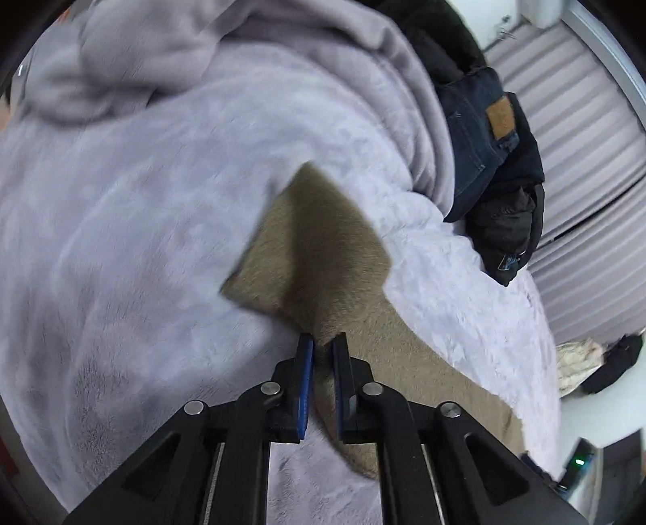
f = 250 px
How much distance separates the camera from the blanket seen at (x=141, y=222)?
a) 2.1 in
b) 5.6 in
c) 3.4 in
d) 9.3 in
c

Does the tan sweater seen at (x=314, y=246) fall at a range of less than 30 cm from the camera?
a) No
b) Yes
b

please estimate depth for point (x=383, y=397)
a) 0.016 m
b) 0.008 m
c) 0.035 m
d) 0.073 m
d

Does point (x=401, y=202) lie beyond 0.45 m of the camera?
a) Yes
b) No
b

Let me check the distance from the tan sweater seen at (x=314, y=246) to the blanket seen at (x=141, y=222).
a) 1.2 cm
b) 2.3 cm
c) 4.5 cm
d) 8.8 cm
d

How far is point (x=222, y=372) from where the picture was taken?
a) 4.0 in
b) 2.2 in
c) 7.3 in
a

